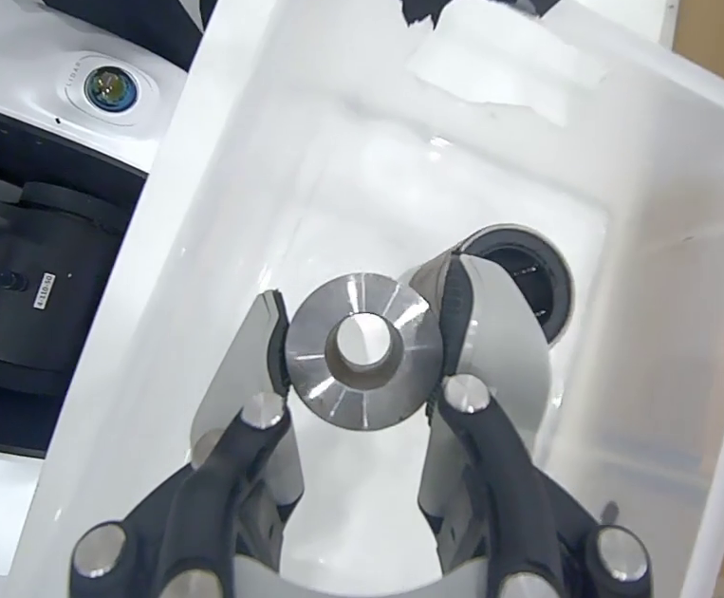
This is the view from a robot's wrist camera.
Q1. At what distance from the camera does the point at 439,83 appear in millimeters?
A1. 198 millimetres

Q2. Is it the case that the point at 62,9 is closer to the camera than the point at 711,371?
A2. no

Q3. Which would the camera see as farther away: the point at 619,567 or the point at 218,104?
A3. the point at 218,104

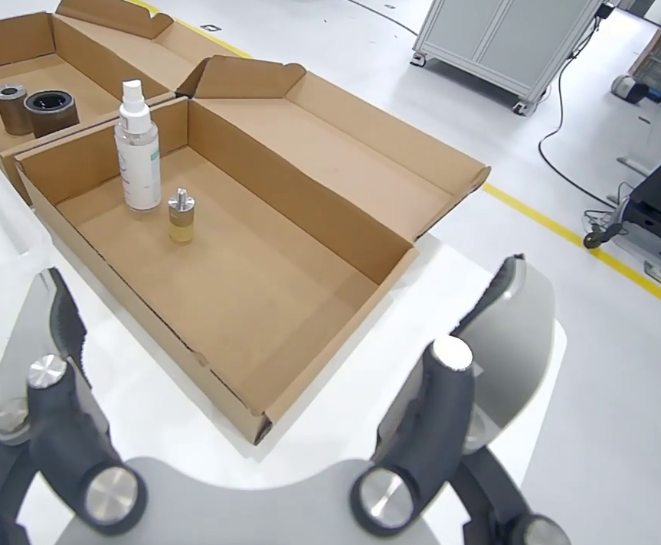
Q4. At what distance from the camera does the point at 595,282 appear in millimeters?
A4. 1561 millimetres

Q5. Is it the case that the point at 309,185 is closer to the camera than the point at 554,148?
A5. yes

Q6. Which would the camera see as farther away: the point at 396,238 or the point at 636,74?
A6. the point at 636,74

